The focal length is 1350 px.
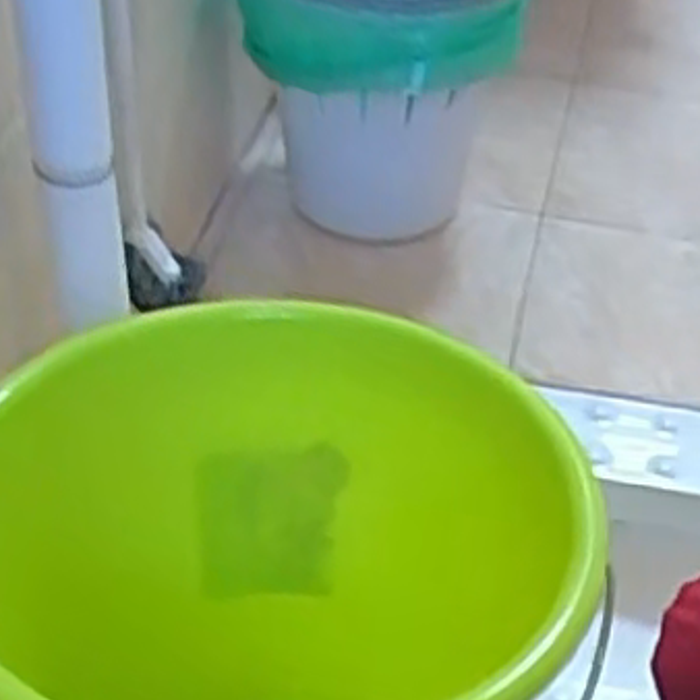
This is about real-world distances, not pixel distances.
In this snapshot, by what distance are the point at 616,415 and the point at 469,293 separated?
0.813 feet

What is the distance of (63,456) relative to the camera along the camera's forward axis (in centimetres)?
83.0

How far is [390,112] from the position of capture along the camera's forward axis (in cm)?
114.0

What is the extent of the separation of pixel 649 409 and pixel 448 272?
272 mm

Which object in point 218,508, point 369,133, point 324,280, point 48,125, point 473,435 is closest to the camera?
point 473,435

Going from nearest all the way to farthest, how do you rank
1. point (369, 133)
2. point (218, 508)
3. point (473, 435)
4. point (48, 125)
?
point (473, 435)
point (218, 508)
point (48, 125)
point (369, 133)

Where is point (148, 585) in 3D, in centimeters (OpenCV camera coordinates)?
(-12.9, 15.0, 86.8)

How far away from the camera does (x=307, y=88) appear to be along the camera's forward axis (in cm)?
116.5

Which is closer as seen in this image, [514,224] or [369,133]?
[369,133]

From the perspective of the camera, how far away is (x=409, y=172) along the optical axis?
49.60 inches

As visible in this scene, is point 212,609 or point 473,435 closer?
point 473,435

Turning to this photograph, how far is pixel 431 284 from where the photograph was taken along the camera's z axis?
135.2cm

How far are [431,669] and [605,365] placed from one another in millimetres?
448

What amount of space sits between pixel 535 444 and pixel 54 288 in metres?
0.36

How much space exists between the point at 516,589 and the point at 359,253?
0.56 meters

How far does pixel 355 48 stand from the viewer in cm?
112.3

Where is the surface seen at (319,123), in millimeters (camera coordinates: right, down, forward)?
(-25, -197, 1211)

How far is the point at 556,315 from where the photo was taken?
49.06 inches

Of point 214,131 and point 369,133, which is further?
point 214,131

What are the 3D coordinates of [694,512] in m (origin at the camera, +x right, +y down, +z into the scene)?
(0.285, 0.134, 1.092)

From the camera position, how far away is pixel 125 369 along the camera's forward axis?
0.79 meters

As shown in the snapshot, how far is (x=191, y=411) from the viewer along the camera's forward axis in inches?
31.46

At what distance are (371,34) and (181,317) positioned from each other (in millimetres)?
443
